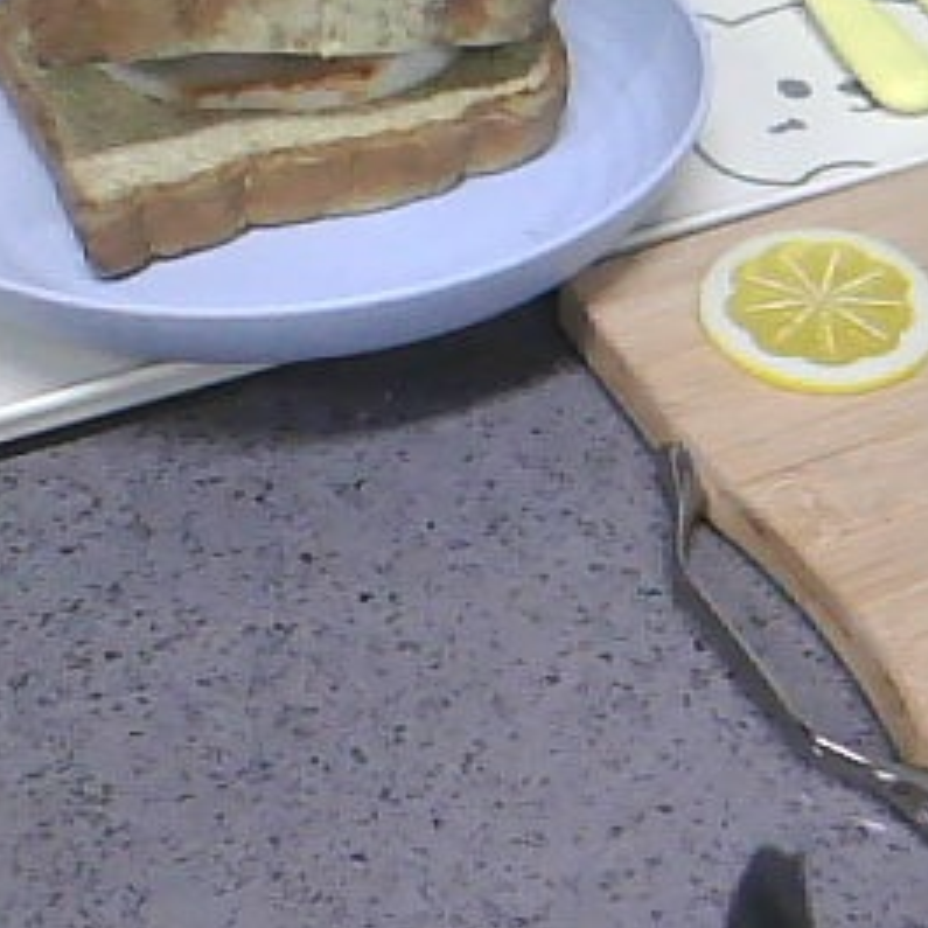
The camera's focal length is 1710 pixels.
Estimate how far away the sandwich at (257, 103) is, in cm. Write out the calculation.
Real size ≈ 14.1 cm
Edge pixels: (12, 103), (565, 103)
Size in the image = 565 - 12 = 553 px
Depth = focal length × real size / size in the image = 1710 × 14.1 / 553 = 43.6 cm
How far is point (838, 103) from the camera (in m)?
0.492
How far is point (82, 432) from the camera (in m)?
0.408
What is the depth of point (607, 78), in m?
0.468
